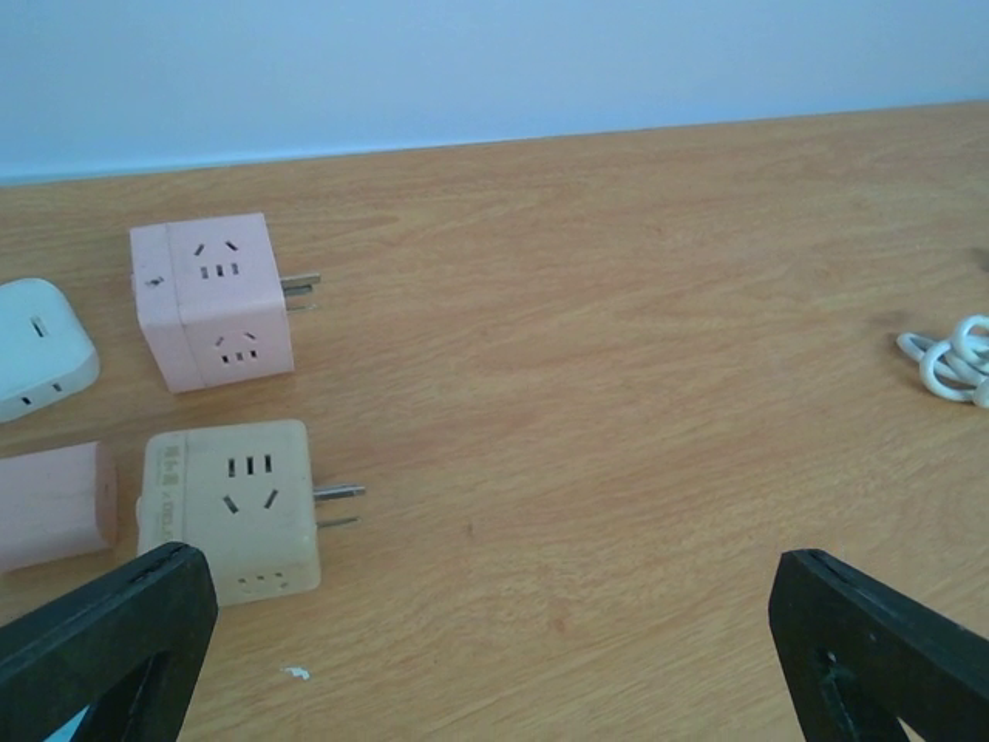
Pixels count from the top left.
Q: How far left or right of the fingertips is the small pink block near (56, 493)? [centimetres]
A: 17.0 left
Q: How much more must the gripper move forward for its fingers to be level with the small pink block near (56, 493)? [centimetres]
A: 11.4
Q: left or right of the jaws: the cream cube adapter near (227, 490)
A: left
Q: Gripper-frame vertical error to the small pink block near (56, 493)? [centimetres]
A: 7.4 down
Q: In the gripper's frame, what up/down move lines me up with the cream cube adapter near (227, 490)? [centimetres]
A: 6.2 down
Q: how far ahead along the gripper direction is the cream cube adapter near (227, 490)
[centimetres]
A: 10.1
